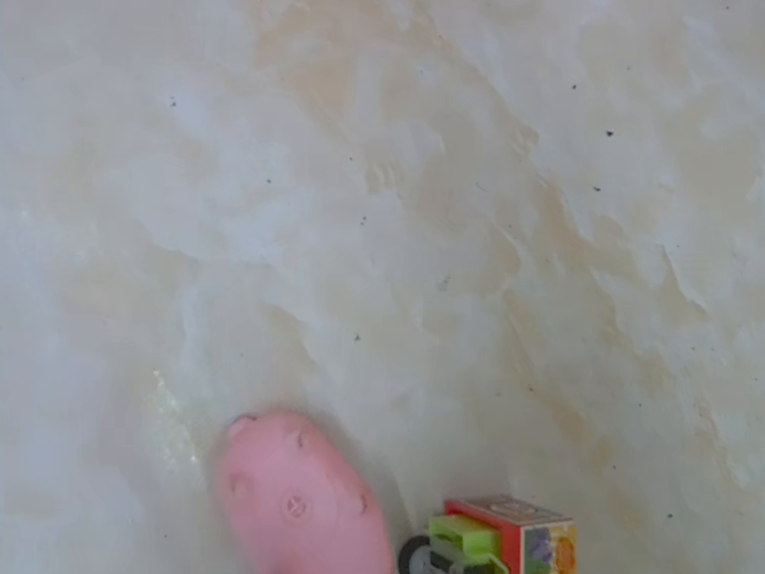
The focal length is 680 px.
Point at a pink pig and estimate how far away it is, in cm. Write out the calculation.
Location: (302, 511)
Edge pixels: (249, 562), (354, 470)
Apparent span = sqrt((354 - 249)**2 + (562 - 470)**2) = 140 px
Actual span ~ 3.0 cm
Depth = focal length * actual span / apparent span = 680 * 3.0 / 140 = 14.6 cm
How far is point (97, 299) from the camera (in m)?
0.166
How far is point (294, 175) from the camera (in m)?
0.184
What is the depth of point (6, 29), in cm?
16.5
